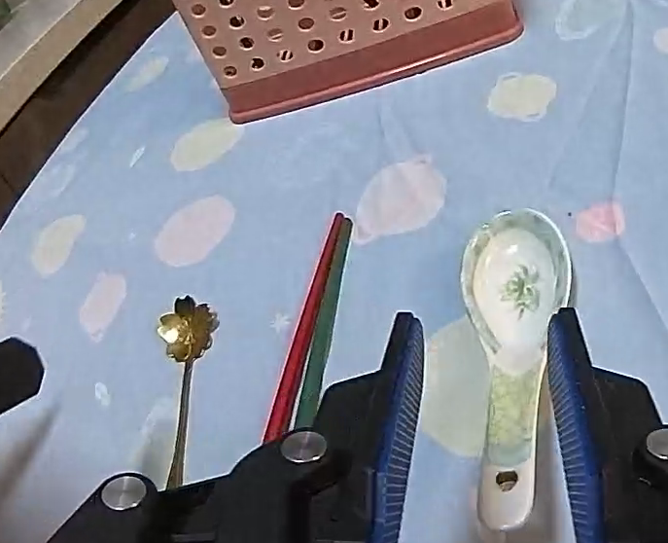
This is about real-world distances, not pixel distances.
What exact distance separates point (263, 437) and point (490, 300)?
0.306ft

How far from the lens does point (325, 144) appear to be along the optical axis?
30.7cm

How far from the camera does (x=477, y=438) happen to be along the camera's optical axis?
175 mm

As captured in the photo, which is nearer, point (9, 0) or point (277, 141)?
point (277, 141)

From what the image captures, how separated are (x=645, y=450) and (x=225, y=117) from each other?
0.347 meters

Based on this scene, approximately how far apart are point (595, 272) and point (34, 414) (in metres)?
0.266

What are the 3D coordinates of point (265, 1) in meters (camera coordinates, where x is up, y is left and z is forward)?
(0.141, 0.042, 0.300)

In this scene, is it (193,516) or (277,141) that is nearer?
(193,516)

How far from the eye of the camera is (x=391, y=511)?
79 millimetres

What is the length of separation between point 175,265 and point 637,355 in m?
0.214

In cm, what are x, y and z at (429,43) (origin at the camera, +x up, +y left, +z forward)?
(12.4, -4.9, 31.1)

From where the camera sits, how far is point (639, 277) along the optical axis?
0.593 feet

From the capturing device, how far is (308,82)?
1.099 feet

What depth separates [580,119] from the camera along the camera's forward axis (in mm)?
240

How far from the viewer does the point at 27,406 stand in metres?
0.278

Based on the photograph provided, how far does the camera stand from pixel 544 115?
0.824 ft

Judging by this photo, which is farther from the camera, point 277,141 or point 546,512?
point 277,141

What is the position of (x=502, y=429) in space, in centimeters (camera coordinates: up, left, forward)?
(-4.3, -4.3, 15.4)

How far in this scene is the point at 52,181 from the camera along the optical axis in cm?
43.6

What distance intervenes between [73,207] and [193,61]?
0.528ft

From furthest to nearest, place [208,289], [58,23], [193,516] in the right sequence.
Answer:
[58,23] → [208,289] → [193,516]

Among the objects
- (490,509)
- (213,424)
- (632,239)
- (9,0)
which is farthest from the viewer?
(9,0)

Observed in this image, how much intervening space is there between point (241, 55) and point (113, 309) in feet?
0.515
